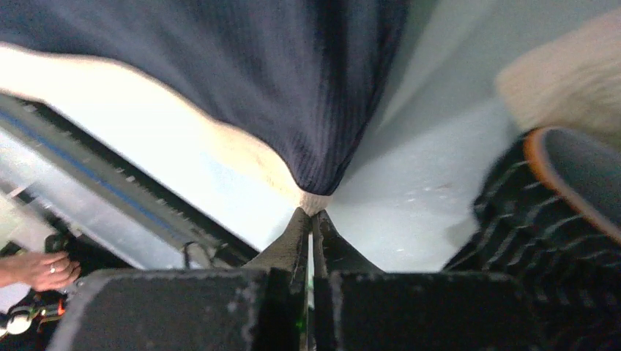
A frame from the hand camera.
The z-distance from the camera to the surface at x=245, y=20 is 10.3 centimetres.
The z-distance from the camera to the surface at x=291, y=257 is 8.6 centimetres.
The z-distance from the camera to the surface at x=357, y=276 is 3.5 centimetres.
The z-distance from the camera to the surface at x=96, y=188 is 34.8 centimetres.
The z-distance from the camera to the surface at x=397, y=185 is 12.4 centimetres.
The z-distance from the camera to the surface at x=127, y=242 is 51.0 centimetres.
